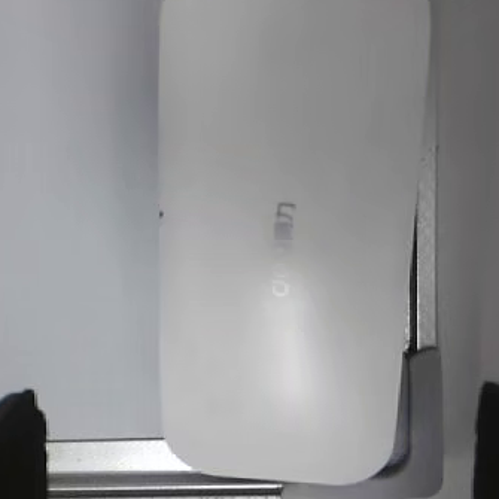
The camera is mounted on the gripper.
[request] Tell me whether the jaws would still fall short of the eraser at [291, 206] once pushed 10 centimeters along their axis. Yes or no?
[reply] no
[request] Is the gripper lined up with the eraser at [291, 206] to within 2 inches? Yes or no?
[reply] yes
